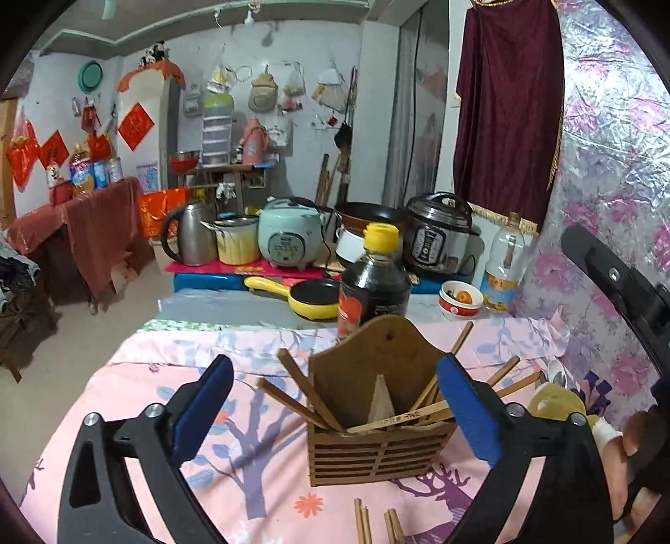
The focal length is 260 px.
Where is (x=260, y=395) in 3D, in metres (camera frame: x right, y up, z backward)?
(-0.114, -0.167, -0.352)

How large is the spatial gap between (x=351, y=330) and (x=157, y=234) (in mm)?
1884

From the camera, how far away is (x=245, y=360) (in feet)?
1.352

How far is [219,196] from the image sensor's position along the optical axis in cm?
166.4

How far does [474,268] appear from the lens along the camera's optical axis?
886 mm

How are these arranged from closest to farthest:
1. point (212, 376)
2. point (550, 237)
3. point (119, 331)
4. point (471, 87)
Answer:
1. point (212, 376)
2. point (550, 237)
3. point (471, 87)
4. point (119, 331)

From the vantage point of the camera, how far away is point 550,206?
471 mm

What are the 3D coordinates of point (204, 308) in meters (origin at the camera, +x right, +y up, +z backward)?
(-0.336, -0.060, -0.595)

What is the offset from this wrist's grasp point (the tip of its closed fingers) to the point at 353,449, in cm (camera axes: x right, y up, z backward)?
(1.6, -11.6, -7.1)

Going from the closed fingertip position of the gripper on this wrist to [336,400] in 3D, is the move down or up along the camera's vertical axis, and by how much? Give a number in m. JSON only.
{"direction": "down", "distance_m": 0.084}

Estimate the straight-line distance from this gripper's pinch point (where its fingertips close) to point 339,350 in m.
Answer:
0.100

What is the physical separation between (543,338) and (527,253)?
24.4cm

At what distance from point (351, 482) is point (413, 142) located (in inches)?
87.74

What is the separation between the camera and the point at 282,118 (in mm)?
1809

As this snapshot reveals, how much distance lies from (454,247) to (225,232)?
2.494ft

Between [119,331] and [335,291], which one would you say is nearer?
[335,291]

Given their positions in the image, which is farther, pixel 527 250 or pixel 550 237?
pixel 527 250

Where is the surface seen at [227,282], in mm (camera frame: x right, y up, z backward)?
(-346, 8, -768)

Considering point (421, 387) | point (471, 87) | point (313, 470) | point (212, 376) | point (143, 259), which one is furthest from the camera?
point (143, 259)

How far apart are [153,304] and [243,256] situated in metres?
1.002

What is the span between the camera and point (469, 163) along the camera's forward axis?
0.823m

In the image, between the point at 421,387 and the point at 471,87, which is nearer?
the point at 421,387

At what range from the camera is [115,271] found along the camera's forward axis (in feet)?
4.263

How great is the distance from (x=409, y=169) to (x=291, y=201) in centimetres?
157.2

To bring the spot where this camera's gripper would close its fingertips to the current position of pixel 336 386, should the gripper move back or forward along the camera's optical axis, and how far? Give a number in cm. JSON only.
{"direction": "forward", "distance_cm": 11.0}

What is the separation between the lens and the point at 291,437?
11.48 inches

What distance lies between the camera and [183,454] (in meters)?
0.057
